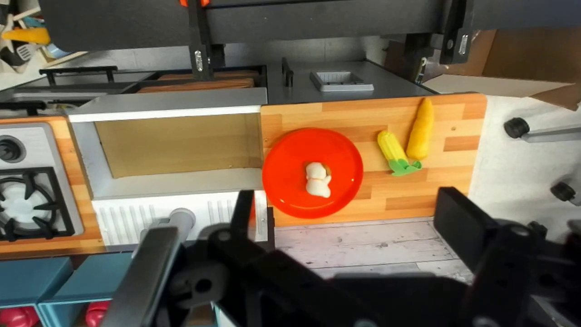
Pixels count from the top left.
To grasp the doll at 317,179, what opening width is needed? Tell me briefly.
41 mm, roughly.
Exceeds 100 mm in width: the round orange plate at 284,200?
Yes
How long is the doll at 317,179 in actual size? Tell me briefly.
I'd say 59 mm.
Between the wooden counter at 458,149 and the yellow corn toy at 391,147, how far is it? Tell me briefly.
142 mm or so.
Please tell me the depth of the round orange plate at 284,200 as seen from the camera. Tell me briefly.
Maybe 640 mm.
